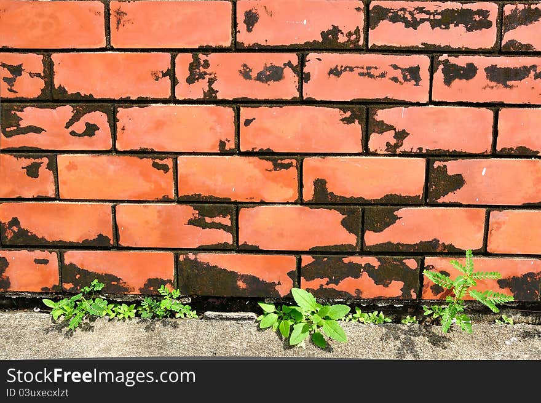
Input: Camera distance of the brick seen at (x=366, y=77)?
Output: 0.846 meters.
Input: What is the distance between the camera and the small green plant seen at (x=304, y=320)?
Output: 0.884 meters.
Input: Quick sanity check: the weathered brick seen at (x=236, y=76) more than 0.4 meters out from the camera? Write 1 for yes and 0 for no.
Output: 1
